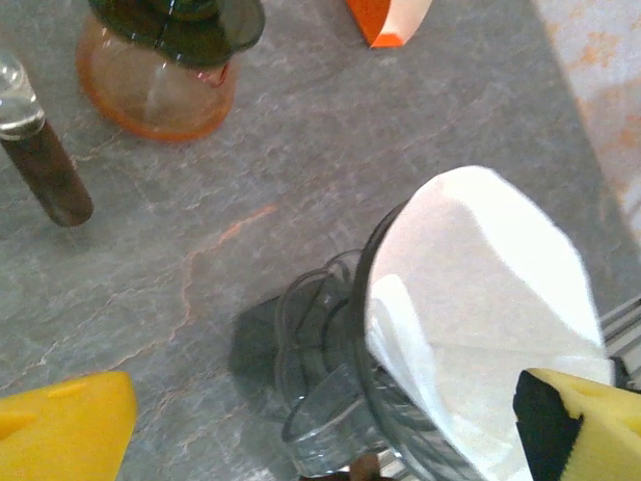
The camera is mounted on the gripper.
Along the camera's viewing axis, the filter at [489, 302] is 14.9 centimeters out.
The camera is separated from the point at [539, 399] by 8.3 centimeters.
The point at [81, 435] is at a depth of 7.6 centimeters.
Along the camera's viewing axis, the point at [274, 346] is 28.5 centimeters out.
